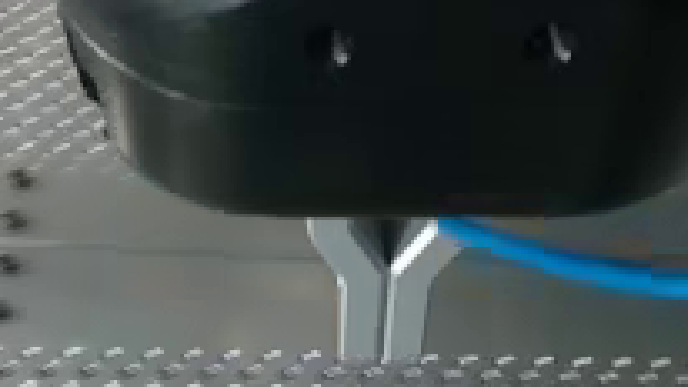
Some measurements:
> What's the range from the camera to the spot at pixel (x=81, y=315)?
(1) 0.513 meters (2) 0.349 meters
(1) 0.513 meters
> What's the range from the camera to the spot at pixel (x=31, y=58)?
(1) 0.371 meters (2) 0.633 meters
(2) 0.633 meters
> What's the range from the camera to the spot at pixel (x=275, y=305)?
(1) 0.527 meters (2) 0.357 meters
(1) 0.527 meters
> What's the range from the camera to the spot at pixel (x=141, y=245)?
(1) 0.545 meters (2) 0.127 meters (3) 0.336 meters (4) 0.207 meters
(1) 0.545 meters
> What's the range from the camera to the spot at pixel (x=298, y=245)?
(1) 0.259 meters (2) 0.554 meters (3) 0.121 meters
(2) 0.554 meters
